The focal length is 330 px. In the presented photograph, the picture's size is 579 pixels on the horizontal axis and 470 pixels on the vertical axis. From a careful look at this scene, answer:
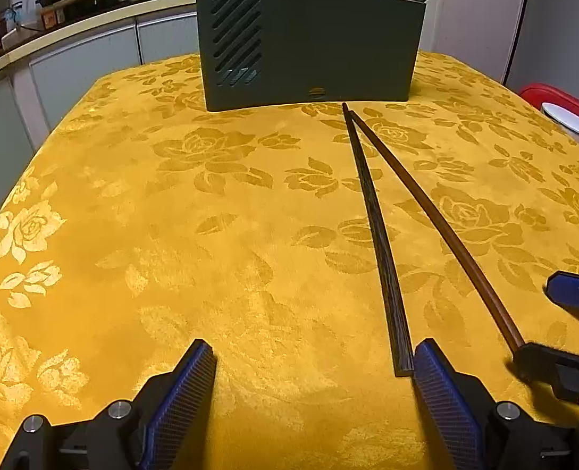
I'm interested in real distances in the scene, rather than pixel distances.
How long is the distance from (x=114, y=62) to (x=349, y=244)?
3.140 feet

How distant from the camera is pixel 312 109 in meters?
0.28

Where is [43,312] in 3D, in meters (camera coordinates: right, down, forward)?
(-0.131, 0.037, 0.134)

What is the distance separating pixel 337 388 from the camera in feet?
0.37

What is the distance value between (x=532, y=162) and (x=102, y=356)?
356 millimetres

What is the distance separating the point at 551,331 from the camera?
12.2cm

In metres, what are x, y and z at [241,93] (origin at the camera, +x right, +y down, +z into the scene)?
(-0.045, -0.130, 0.280)

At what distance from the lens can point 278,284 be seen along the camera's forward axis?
0.15 meters

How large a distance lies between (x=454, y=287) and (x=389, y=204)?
0.214 feet

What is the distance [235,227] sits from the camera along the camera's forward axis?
6.85 inches

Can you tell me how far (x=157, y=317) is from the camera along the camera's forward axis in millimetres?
135

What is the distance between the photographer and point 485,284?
14.3cm

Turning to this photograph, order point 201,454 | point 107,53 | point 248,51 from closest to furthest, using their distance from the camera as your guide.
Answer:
point 201,454
point 248,51
point 107,53

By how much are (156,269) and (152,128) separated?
170 mm

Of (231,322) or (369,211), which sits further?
(369,211)

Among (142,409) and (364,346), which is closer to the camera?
(142,409)

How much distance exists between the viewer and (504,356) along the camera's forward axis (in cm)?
11.6

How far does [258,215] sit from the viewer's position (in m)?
0.18

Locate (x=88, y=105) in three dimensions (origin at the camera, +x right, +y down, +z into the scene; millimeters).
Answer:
(-262, -173, 344)

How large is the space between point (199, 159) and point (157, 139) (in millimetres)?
59

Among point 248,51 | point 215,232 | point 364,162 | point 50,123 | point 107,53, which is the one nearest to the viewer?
point 215,232

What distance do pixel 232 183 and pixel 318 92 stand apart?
15.2 cm

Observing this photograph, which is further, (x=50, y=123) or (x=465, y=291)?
(x=50, y=123)
